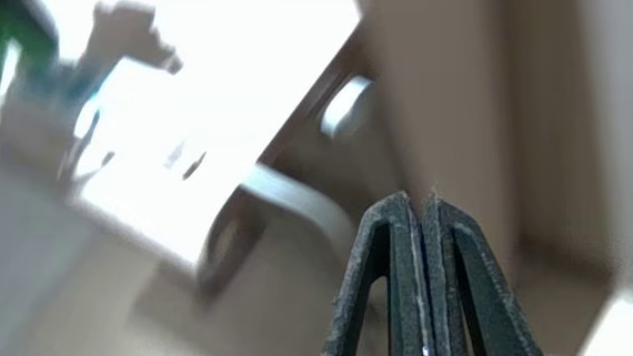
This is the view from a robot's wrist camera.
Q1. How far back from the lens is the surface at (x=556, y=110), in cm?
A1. ~75.7 cm.

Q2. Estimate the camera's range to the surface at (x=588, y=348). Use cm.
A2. ~103.1 cm.

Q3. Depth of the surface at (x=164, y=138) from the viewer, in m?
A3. ~0.546 m.

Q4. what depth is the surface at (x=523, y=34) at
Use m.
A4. ~0.693 m.

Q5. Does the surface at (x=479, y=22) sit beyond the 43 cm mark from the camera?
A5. Yes.

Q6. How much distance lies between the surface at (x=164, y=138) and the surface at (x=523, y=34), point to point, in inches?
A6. ~14.2 in.

